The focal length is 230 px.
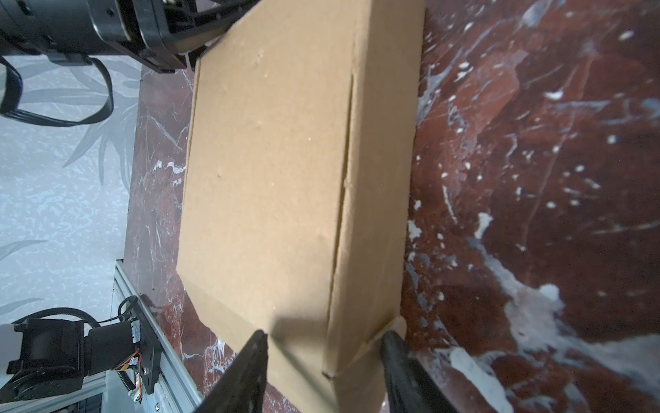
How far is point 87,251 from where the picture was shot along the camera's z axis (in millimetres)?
578

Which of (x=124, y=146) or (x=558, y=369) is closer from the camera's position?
(x=558, y=369)

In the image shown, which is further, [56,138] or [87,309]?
[87,309]

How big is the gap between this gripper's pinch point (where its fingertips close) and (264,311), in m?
0.028

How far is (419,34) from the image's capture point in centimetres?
11.3

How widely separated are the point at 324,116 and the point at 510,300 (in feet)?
0.319

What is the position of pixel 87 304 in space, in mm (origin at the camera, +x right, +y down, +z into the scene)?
(-597, 230, 594)

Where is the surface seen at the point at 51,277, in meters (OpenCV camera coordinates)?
(-0.628, 0.150, 0.540)

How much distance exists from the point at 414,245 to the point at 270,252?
69 millimetres

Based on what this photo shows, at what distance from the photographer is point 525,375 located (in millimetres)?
85

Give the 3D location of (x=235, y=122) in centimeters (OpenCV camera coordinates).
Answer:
(-5.0, -4.8, 13.7)

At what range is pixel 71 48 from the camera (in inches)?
5.61

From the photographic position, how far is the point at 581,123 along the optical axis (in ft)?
0.261

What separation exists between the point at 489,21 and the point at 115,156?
0.775 m

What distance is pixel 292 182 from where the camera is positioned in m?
0.100

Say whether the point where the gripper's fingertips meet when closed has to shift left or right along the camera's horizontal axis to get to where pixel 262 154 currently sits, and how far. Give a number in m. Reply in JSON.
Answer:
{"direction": "left", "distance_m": 0.028}

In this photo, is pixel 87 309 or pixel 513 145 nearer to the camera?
pixel 513 145

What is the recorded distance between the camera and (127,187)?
61.8 cm

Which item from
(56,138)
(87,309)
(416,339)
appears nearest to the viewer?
(416,339)

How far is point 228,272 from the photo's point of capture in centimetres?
13.0

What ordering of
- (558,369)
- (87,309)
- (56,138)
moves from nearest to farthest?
(558,369), (56,138), (87,309)

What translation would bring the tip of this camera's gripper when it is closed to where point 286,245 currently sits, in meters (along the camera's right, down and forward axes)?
(-0.014, -0.036, 0.005)

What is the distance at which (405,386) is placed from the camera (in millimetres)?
68

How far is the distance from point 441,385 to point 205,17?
21.8 centimetres

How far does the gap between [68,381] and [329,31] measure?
19.20 inches

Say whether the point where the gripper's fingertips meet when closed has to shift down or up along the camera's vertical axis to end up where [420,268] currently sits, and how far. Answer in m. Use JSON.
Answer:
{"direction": "up", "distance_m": 0.024}

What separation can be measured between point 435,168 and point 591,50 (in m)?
0.058
